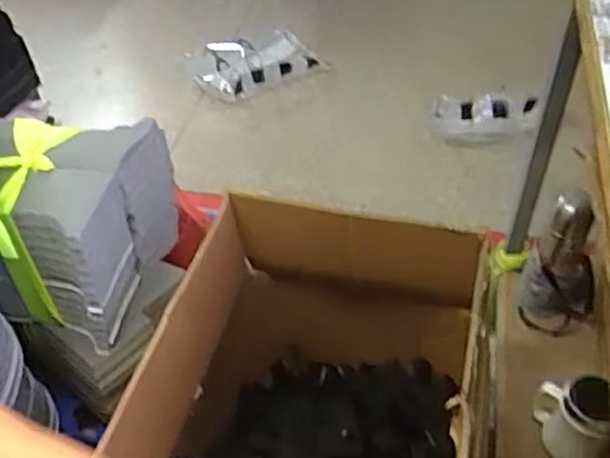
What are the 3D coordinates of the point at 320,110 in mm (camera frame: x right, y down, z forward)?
(45, -338, 1788)

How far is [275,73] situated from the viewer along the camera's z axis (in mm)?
1861

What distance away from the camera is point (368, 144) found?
174.1cm

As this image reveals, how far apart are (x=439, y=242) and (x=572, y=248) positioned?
27.4 centimetres

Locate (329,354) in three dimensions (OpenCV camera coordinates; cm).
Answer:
(4.3, 21.6, 109.5)

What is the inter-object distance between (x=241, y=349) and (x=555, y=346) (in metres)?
0.520

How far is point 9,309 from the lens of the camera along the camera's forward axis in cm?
88.7

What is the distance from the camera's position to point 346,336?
1061mm

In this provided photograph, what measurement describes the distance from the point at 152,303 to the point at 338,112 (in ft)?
3.368

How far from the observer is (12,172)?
812 millimetres

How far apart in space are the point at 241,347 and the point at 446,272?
1.440 feet

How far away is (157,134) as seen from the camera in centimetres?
88.6

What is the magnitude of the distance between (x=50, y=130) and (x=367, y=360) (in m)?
0.619

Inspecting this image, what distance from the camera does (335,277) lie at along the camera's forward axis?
0.918 metres

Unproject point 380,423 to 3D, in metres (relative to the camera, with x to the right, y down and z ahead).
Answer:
(0.098, 0.253, 0.826)

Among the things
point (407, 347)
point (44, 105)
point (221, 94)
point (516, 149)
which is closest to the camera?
point (407, 347)

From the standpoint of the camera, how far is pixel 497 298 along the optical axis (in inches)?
45.94

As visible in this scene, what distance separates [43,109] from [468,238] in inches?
33.33

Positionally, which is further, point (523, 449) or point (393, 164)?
point (393, 164)

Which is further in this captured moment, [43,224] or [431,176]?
[431,176]

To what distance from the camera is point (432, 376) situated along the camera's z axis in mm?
1025

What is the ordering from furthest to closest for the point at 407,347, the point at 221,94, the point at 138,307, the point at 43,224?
the point at 221,94
the point at 407,347
the point at 138,307
the point at 43,224

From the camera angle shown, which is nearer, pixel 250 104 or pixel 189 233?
pixel 189 233
